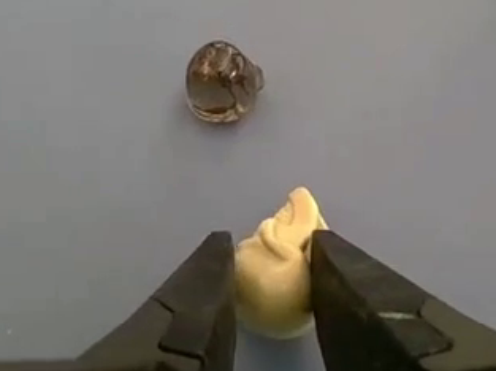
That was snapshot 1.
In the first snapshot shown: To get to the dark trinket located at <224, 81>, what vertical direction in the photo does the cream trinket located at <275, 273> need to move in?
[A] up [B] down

A

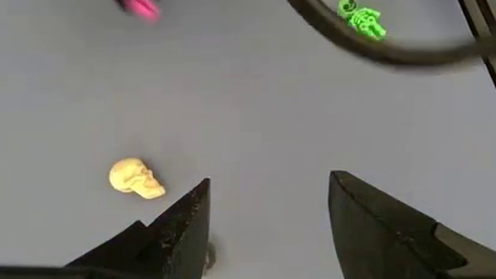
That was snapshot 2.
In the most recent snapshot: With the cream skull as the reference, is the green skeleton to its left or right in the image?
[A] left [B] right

B

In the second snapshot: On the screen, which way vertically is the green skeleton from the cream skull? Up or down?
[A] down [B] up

B

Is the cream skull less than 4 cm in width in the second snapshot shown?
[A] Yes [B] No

A

